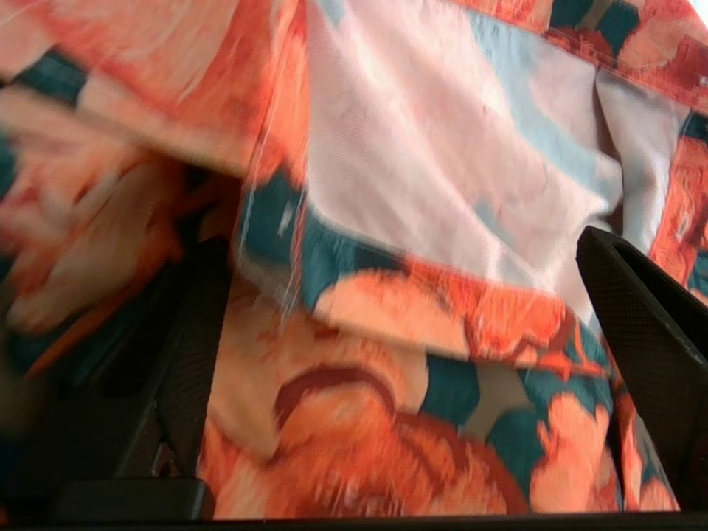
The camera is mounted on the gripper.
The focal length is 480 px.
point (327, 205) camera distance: 14.6 cm.
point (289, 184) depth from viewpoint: 10.8 cm.
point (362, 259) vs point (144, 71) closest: Point (144, 71).
